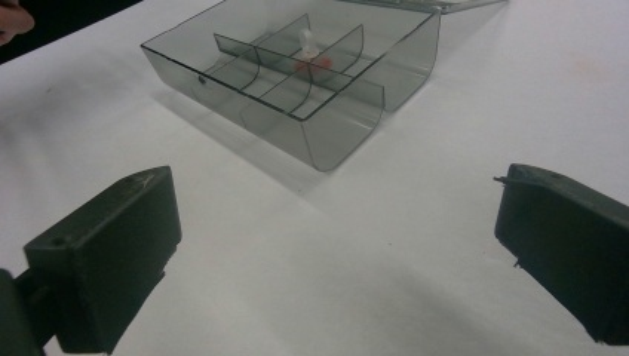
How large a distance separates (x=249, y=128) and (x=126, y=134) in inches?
4.64

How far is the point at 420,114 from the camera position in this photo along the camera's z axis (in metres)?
0.200

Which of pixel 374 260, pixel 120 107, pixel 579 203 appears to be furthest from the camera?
pixel 120 107

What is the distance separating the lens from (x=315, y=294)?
13.7 cm

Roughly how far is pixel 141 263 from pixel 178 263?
0.101 metres

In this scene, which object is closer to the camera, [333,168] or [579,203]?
[579,203]

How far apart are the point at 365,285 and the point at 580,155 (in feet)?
0.414

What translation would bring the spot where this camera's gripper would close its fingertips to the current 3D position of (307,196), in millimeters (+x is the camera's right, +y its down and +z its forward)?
(-12, 4, 62)

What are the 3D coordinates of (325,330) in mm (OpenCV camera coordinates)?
(5, 60, 127)

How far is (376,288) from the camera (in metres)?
0.134

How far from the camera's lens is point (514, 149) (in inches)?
6.66

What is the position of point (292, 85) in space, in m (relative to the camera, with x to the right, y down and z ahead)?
(-0.014, -0.061, 0.213)

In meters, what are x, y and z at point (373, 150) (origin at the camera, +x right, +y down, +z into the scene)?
(0.034, -0.016, 0.188)

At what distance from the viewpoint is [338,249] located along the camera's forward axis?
0.490 ft

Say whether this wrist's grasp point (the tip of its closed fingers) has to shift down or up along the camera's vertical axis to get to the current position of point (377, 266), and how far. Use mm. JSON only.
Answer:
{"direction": "down", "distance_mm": 32}

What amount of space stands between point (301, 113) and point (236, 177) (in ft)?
0.206

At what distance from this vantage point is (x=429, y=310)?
124 millimetres

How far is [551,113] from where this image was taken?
0.181 m

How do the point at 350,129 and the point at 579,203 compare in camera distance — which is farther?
the point at 350,129

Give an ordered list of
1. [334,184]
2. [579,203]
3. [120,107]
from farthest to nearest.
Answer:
1. [120,107]
2. [334,184]
3. [579,203]

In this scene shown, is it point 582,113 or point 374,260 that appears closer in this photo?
point 374,260

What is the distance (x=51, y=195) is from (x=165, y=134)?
3.33 inches

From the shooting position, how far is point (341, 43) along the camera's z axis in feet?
0.756

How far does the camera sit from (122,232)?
0.063 meters

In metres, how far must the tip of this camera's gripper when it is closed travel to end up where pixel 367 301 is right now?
0.049

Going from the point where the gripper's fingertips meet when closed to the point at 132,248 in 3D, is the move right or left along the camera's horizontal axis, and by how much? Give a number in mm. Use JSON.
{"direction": "left", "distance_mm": 46}

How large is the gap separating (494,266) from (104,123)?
295 millimetres
